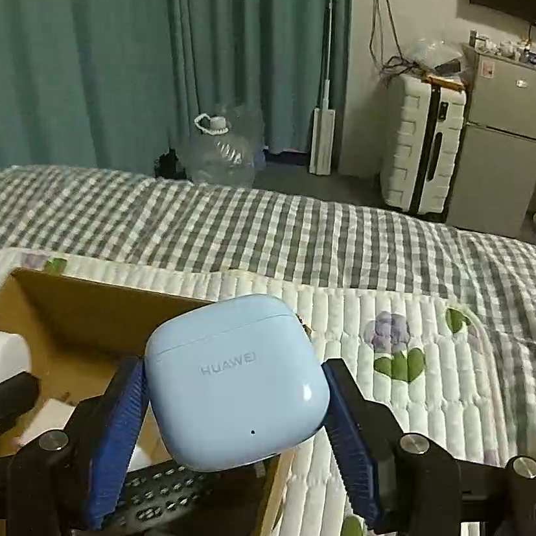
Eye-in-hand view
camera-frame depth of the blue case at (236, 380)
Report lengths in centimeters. About 9.7 centimetres from the camera.
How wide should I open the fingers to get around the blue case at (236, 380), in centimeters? Somewhere near 4.5 centimetres.
